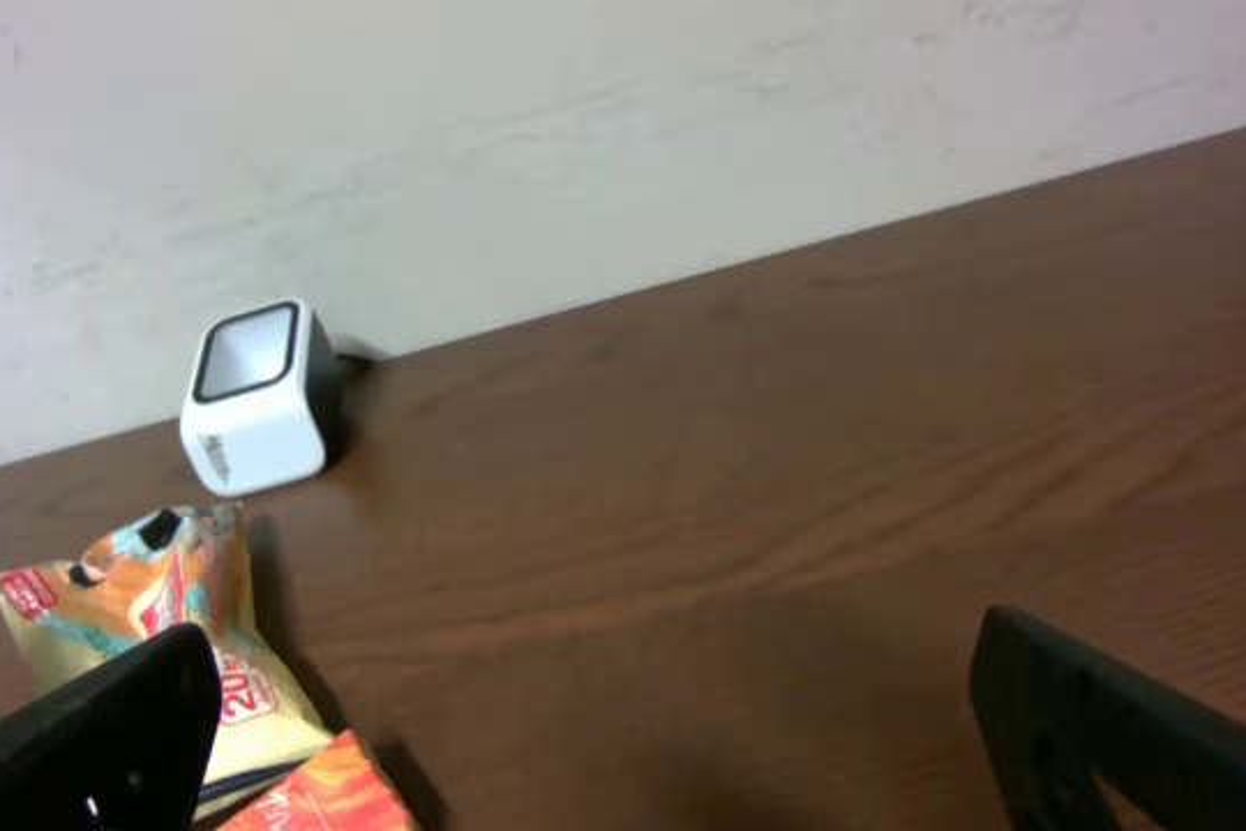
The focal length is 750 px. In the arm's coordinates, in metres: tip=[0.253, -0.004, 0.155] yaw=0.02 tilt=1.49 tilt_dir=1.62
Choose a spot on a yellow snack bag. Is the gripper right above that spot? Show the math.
Yellow snack bag: pixel (162, 575)
Where the gripper would land: below the picture
Offset right in the picture ≈ -0.253 m
Offset up in the picture ≈ 0.217 m
Picture right, in the arm's axes = (cos(yaw), sin(yaw)) = (cos(0.02), sin(0.02)) = (1.000, 0.020)
Picture up, in the arm's axes = (-sin(yaw), cos(yaw)) = (-0.020, 1.000)
Move = offset right × picture right + offset up × picture up = -0.253 × (1.000, 0.020) + 0.217 × (-0.020, 1.000) = (-0.257, 0.212) m
Target = tip + move = (0.253, -0.004) + (-0.257, 0.212) = (-0.004, 0.208) m
Length of the move = √((-0.257)² + 0.212²) = 0.333 m
Lined up (within 0.02 m)? 0.333 ≥ 0.02, so no
